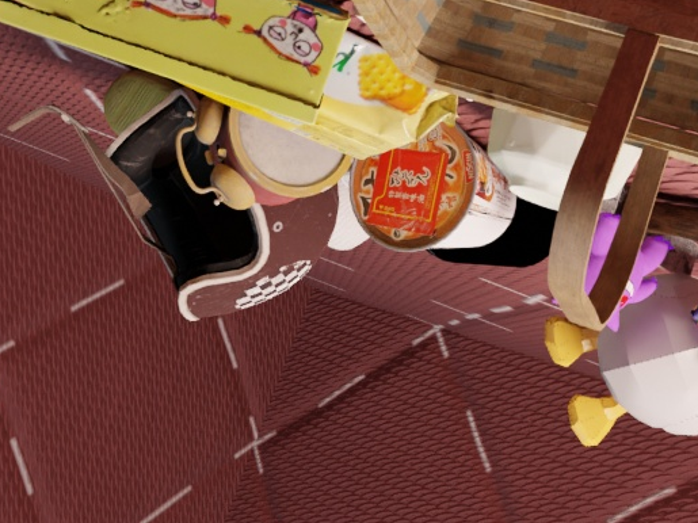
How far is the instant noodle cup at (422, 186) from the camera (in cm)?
110.5
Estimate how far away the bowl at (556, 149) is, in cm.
94.1
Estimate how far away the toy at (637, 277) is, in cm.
102.0
